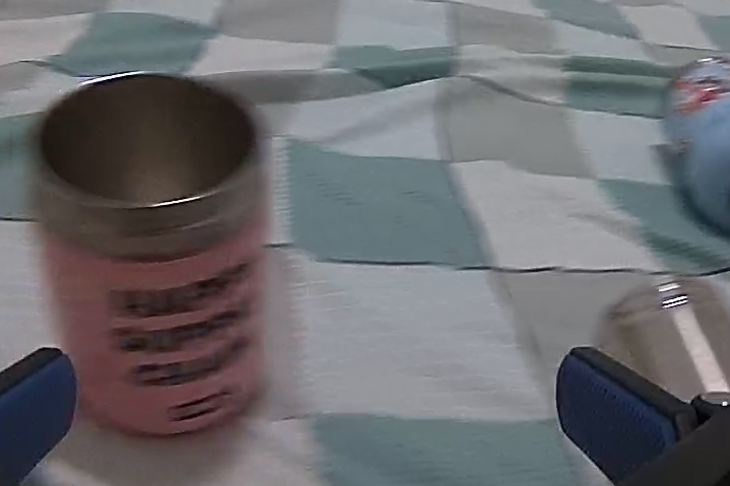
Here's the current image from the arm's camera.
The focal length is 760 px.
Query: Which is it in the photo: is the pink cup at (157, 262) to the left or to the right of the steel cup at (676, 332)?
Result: left
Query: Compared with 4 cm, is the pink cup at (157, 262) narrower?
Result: nope
